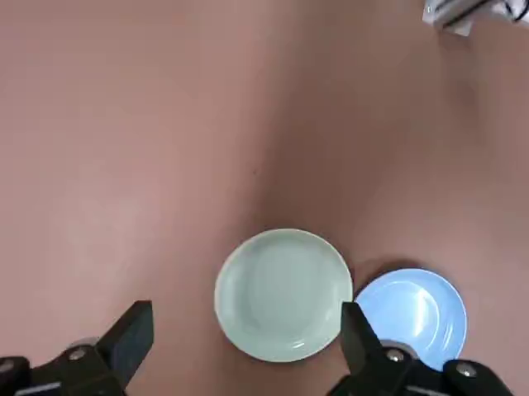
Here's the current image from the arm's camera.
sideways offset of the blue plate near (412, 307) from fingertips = 23.4 cm to the right
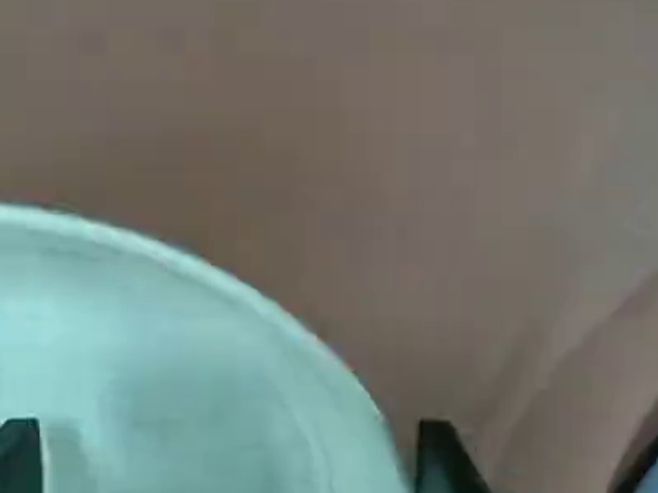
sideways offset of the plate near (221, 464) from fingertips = 0.3 cm to the left
